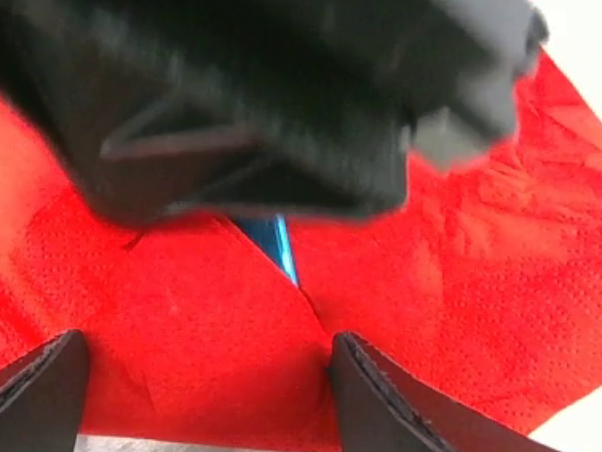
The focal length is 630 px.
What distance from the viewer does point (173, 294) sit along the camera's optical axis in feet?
0.49

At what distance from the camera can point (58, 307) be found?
149 mm

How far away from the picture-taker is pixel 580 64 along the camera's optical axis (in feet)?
0.61

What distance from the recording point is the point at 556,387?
15.1cm

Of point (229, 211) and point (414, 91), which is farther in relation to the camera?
point (229, 211)

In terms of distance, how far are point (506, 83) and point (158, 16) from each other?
3.9 cm

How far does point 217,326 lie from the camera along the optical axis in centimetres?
14.9

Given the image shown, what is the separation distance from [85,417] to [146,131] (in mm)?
79

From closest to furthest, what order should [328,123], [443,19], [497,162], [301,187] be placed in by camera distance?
[443,19]
[328,123]
[301,187]
[497,162]

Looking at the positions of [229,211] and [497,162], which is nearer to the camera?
[229,211]

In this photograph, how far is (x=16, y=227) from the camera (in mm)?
153

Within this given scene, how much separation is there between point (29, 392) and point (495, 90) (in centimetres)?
8.5

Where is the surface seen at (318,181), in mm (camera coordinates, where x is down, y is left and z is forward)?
(-7, -2, 99)

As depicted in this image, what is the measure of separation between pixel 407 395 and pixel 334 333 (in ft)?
0.18

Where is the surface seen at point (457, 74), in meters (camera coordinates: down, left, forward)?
(-0.015, -0.015, 0.064)

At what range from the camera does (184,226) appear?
0.502ft

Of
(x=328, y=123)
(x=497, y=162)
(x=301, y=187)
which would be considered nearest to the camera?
(x=328, y=123)

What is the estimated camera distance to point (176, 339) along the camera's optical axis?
0.486ft

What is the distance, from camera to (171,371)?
146mm

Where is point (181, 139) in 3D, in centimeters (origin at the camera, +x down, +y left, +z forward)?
(-1.3, 1.8, 9.4)

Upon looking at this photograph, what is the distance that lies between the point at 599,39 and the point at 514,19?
0.461 feet

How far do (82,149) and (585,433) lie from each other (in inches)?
5.46
